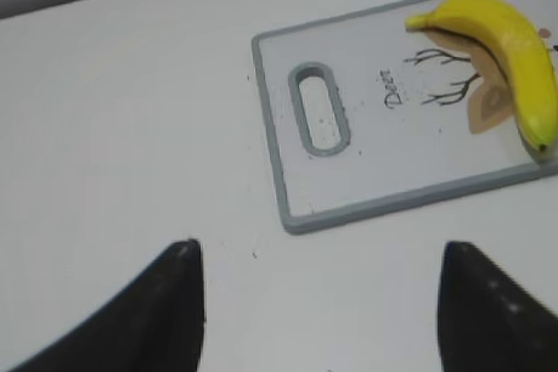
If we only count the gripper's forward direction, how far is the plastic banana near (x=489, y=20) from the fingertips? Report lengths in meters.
0.388 meters
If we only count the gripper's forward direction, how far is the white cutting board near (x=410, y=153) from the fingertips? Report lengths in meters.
0.314 meters
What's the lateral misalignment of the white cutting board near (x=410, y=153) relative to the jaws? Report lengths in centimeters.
7.1 centimeters right
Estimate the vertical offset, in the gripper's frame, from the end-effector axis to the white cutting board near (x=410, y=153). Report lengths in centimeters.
10.4 centimeters down
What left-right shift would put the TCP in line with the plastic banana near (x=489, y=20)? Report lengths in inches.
5.6 inches right
